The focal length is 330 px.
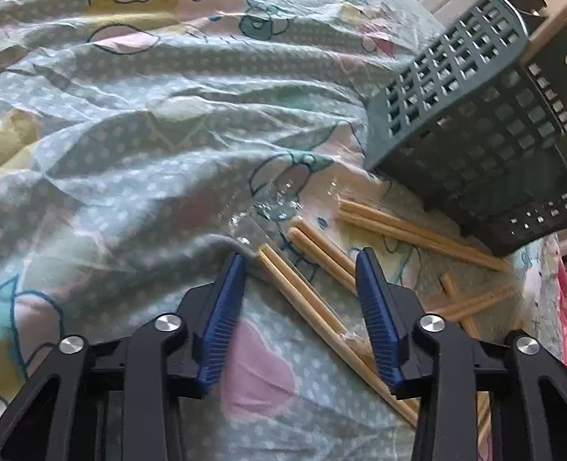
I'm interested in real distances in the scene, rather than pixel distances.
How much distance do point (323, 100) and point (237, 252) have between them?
0.111 m

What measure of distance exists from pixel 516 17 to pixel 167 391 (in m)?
0.197

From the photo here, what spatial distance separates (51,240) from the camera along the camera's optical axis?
82mm

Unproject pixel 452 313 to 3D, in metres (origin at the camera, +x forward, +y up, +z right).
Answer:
(0.174, -0.052, 0.098)

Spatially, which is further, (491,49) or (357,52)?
(357,52)

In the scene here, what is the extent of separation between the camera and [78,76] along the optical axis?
0.105 meters

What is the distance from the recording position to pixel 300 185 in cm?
14.6

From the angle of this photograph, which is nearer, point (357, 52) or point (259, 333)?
point (259, 333)

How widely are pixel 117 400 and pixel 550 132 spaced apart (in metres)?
0.227

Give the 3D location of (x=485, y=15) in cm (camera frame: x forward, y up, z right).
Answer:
(12.8, 11.4, 11.1)

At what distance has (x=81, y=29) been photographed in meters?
0.109

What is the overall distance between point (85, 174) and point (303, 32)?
172mm

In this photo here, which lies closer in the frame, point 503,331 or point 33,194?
point 33,194

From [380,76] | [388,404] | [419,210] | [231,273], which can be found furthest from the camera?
[380,76]

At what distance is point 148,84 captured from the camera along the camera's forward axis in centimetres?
12.4

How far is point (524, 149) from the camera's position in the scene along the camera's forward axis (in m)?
0.147

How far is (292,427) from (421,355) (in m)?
0.062

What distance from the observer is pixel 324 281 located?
140mm

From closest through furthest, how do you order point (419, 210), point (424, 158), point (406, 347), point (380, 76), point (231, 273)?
1. point (406, 347)
2. point (231, 273)
3. point (424, 158)
4. point (419, 210)
5. point (380, 76)

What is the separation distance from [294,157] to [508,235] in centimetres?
20.1

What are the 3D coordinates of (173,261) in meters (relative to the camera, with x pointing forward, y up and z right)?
(0.107, -0.011, -0.037)

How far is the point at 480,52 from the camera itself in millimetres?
126

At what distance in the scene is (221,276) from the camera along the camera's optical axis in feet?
0.355
